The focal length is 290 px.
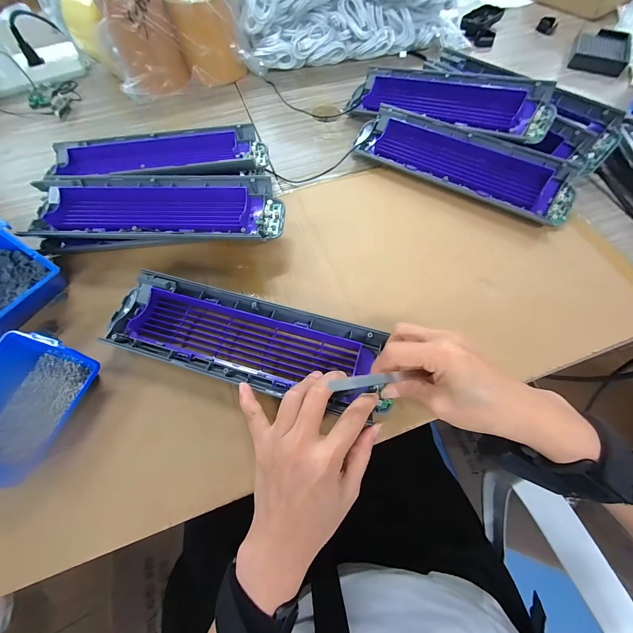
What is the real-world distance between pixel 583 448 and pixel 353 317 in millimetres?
199

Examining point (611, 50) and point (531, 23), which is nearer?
point (611, 50)

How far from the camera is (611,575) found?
0.940 feet

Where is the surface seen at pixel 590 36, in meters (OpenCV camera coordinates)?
(0.594, -0.608, 0.620)

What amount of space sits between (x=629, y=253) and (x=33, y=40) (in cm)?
102.8

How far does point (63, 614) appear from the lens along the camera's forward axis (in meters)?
0.426

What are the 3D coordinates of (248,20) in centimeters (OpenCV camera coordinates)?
(-11.8, -51.5, 49.5)

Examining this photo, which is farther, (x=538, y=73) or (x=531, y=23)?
(x=531, y=23)

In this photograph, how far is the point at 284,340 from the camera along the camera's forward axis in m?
0.291

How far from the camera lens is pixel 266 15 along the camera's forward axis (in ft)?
1.630

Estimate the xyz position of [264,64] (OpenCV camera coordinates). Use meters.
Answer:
(-0.099, -0.480, 0.542)

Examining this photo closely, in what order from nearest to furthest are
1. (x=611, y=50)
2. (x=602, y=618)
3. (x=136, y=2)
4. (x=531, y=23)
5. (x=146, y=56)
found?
(x=602, y=618) < (x=136, y=2) < (x=146, y=56) < (x=611, y=50) < (x=531, y=23)

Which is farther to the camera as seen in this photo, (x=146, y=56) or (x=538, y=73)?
(x=538, y=73)

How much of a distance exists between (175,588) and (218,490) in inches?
13.80

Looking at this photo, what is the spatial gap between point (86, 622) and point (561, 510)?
0.703m

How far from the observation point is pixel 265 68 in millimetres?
548

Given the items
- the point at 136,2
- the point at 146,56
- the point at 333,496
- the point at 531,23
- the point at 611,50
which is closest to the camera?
the point at 333,496

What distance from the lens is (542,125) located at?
0.370m

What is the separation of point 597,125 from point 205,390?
58.4 centimetres

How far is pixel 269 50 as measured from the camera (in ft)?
1.743

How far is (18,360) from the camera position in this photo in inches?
10.27

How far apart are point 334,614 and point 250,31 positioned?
84.2cm

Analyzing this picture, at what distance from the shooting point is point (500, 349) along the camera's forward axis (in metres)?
0.287
